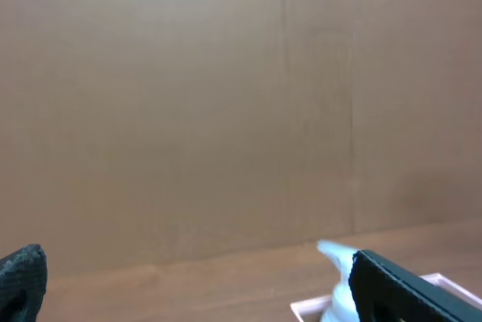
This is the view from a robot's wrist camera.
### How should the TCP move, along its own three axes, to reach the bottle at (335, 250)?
139 millimetres right, then 161 millimetres down, then 171 millimetres forward.

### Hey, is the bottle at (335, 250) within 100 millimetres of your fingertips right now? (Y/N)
N.

